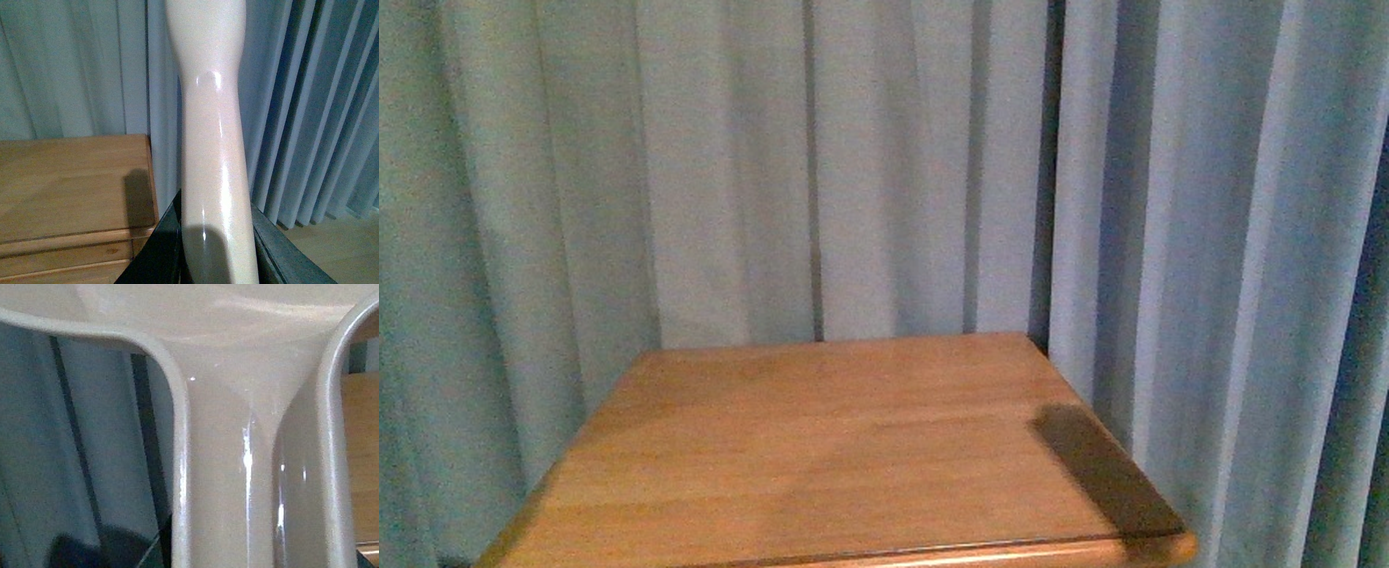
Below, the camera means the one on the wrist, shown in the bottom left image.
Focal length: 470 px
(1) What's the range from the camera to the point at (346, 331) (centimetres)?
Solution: It's 7.4 cm away.
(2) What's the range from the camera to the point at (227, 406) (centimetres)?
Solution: It's 9.4 cm away.
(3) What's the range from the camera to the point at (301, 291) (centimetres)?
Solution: It's 15.9 cm away.
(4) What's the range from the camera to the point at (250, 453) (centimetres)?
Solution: It's 8.9 cm away.
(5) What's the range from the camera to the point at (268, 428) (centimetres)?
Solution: It's 9.2 cm away.
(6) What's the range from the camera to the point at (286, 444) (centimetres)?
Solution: It's 8.6 cm away.
